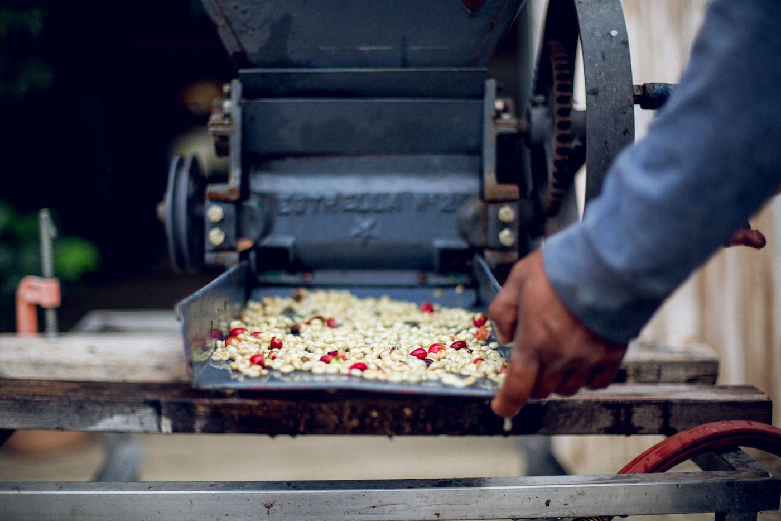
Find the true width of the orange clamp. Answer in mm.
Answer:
approx. 65 mm
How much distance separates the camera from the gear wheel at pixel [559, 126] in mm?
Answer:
approx. 788 mm
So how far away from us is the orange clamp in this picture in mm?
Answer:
approx. 1034 mm
